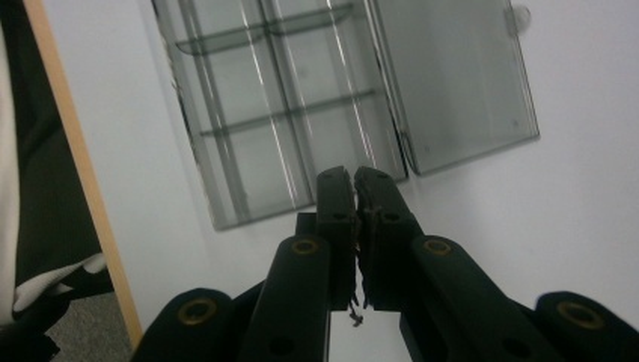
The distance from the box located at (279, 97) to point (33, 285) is 10.2 in.
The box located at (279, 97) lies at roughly 9.3 in from the camera.
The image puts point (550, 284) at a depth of 10.5 in.
